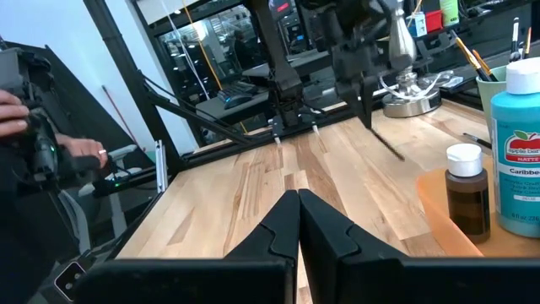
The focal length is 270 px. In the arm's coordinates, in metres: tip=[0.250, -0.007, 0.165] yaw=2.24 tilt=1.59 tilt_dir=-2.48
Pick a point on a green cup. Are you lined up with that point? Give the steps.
Green cup: pixel (490, 89)
Going straight down, the gripper lands: below the picture
Offset right in the picture ≈ 0.264 m
Offset up in the picture ≈ 0.274 m
Picture right, in the arm's axes = (cos(yaw), sin(yaw)) = (cos(2.24), sin(2.24)) = (-0.620, 0.784)
Picture up, in the arm's axes = (-sin(yaw), cos(yaw)) = (-0.784, -0.620)
Move = offset right × picture right + offset up × picture up = 0.264 × (-0.620, 0.784) + 0.274 × (-0.784, -0.620) = (-0.378, 0.037) m
Target = tip + move = (0.250, -0.007) + (-0.378, 0.037) = (-0.128, 0.030) m
Distance to move = √((-0.378)² + 0.037²) = 0.380 m
Lined up (within 0.02 m)? 0.380 ≥ 0.02, so no
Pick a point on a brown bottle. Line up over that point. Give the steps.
Brown bottle: pixel (467, 187)
Going straight down, the gripper lands: below the picture
Offset right in the picture ≈ 0.135 m
Offset up in the picture ≈ 0.126 m
Picture right, in the arm's axes = (cos(yaw), sin(yaw)) = (cos(2.24), sin(2.24)) = (-0.620, 0.784)
Picture up, in the arm's axes = (-sin(yaw), cos(yaw)) = (-0.784, -0.620)
Move = offset right × picture right + offset up × picture up = 0.135 × (-0.620, 0.784) + 0.126 × (-0.784, -0.620) = (-0.182, 0.028) m
Target = tip + move = (0.250, -0.007) + (-0.182, 0.028) = (0.068, 0.021) m
Distance to move = √((-0.182)² + 0.028²) = 0.184 m
Already lined up (within 0.02 m)? 0.184 ≥ 0.02, so no
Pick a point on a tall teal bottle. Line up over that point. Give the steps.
Tall teal bottle: pixel (515, 104)
Going straight down, the gripper lands: below the picture
Offset right in the picture ≈ 0.178 m
Offset up in the picture ≈ 0.123 m
Picture right, in the arm's axes = (cos(yaw), sin(yaw)) = (cos(2.24), sin(2.24)) = (-0.620, 0.784)
Picture up, in the arm's axes = (-sin(yaw), cos(yaw)) = (-0.784, -0.620)
Move = offset right × picture right + offset up × picture up = 0.178 × (-0.620, 0.784) + 0.123 × (-0.784, -0.620) = (-0.207, 0.063) m
Target = tip + move = (0.250, -0.007) + (-0.207, 0.063) = (0.043, 0.056) m
Distance to move = √((-0.207)² + 0.063²) = 0.216 m
Already lined up (within 0.02 m)? 0.216 ≥ 0.02, so no
